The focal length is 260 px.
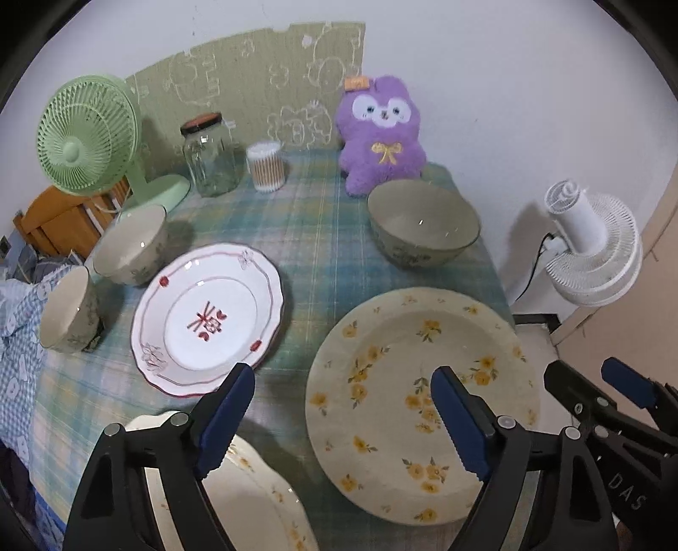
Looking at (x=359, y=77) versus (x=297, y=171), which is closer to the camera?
(x=359, y=77)

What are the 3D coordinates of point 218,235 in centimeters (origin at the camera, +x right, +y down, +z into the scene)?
(-17.6, -8.6, 33.5)

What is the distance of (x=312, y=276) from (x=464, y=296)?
16.4cm

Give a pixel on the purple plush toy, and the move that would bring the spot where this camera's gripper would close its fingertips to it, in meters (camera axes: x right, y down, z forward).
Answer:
[381, 135], offset (0.057, -0.264, 0.190)

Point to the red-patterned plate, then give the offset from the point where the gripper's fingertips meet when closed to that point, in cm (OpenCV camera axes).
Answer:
(208, 318), offset (-14.2, -1.0, 12.0)

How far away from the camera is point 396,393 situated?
20.8 centimetres

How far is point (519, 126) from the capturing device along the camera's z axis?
1.168ft

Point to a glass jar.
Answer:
(208, 156)

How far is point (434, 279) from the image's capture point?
288mm

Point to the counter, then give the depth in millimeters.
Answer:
[309, 237], 327 millimeters

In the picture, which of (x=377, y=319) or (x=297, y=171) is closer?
(x=377, y=319)

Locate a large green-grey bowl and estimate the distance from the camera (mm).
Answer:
(423,224), 294 mm

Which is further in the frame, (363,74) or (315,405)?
(363,74)

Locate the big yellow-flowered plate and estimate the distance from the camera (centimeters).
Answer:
(423, 399), 20.6 centimeters

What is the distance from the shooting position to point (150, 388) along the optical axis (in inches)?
8.14

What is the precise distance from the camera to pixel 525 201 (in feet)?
1.670

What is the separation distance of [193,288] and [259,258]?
3.70 inches

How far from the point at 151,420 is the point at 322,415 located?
145 millimetres

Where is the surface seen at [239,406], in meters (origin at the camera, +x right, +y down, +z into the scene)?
(-0.040, 0.043, 0.089)

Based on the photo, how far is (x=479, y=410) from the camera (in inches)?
2.90

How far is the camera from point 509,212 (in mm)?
545

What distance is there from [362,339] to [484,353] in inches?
4.68

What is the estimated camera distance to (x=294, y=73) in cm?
32.5
